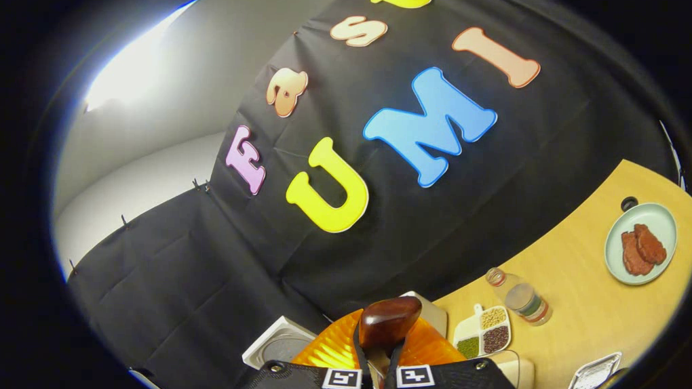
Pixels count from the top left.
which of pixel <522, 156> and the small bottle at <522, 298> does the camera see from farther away Pixel <522, 156>
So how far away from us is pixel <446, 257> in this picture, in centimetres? 69.2 centimetres
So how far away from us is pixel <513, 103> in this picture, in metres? 0.464 metres
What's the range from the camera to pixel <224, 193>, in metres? 1.056 metres
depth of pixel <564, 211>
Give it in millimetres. 439 millimetres
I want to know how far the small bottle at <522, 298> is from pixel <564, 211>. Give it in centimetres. 49.0 centimetres
